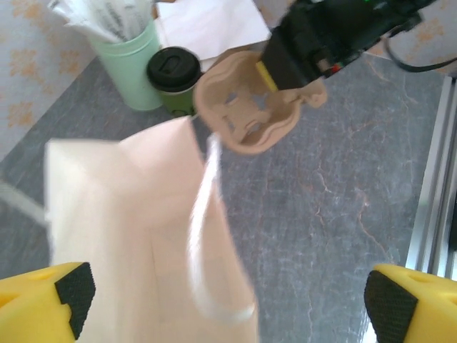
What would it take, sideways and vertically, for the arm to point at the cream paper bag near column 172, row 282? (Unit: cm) I'd say 8.2 centimetres left and 25.2 centimetres down.
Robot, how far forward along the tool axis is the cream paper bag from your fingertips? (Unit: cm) Looks like 22.8 centimetres.
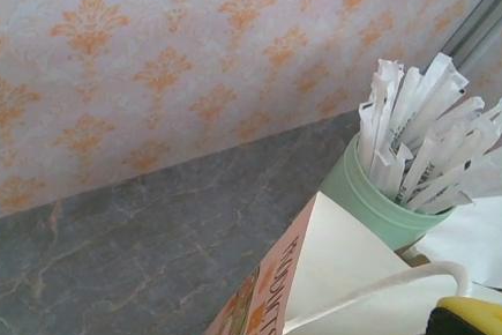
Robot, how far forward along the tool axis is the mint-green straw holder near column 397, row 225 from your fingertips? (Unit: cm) Looks like 26.1 centimetres.
